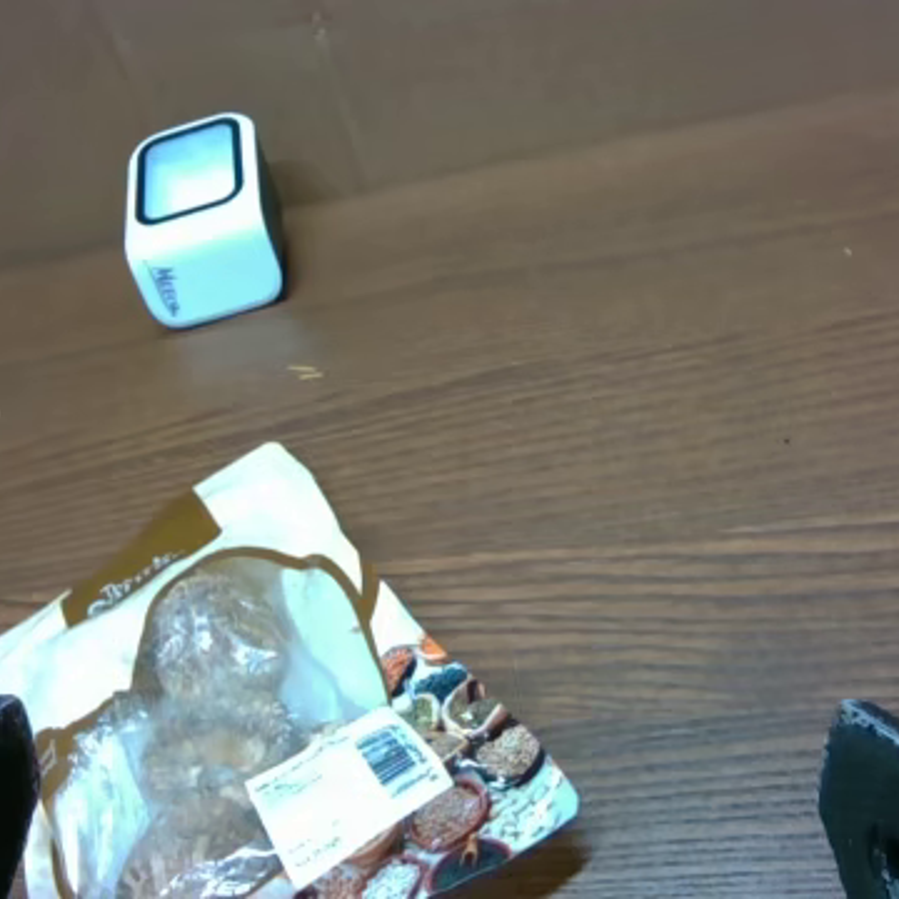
The up/down move of the end effector in its own frame that lines it up with the packet is 4.4 in down.
The printed barcode at (390,752) lies roughly 5.6 in from the fingertips.
To line the gripper up with the packet, it needs to move 1.6 in to the left.
To be level with the packet, the gripper must still advance 4.2 in.
